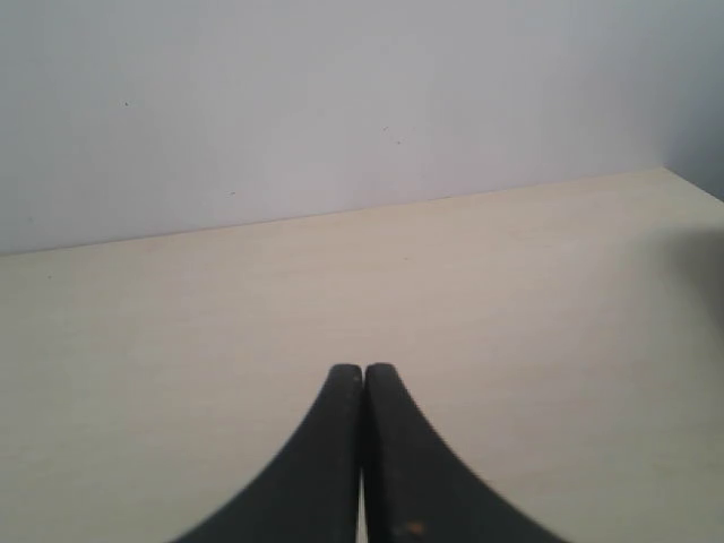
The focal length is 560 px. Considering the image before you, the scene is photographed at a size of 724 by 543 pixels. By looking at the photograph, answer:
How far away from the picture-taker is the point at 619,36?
0.606 m

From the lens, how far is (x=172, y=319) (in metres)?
0.522

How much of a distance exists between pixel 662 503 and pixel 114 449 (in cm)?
34.3

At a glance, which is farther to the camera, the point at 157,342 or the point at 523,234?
the point at 523,234

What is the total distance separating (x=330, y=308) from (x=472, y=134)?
0.285 metres

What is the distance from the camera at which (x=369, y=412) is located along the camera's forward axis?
96mm

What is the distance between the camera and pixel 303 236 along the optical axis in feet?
2.105

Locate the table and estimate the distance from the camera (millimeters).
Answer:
[543, 294], 485 millimeters

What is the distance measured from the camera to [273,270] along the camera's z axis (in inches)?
22.79

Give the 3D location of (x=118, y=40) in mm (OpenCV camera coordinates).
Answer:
(-245, -212, 569)

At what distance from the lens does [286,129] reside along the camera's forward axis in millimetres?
631

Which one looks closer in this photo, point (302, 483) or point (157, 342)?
point (302, 483)

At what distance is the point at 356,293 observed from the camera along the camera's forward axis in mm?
521

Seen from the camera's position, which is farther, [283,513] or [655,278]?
[655,278]

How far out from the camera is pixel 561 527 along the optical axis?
300 millimetres

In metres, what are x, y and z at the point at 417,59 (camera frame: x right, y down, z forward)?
(0.062, -0.205, 0.602)

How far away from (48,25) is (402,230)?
0.414m

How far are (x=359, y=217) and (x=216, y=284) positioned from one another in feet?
0.628
